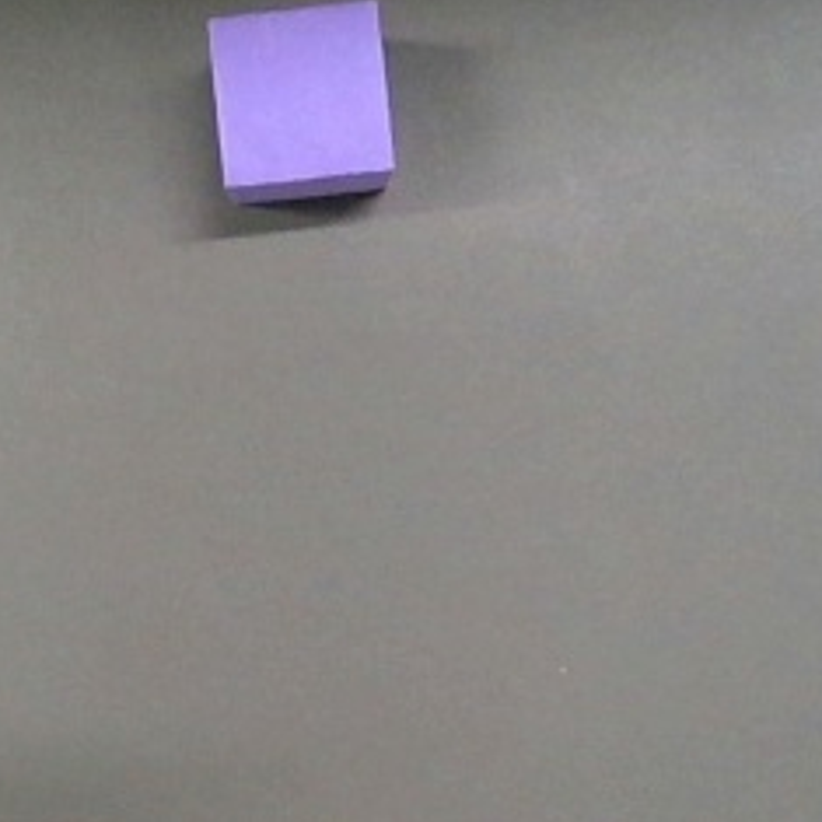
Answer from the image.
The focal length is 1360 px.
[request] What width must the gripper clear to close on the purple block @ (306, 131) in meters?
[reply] 0.061
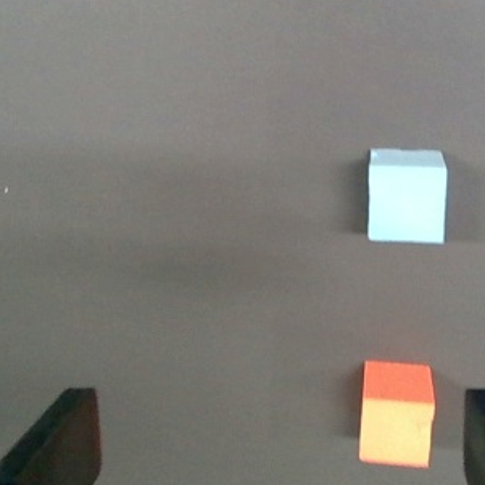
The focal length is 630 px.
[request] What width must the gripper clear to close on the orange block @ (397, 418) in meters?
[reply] 0.060
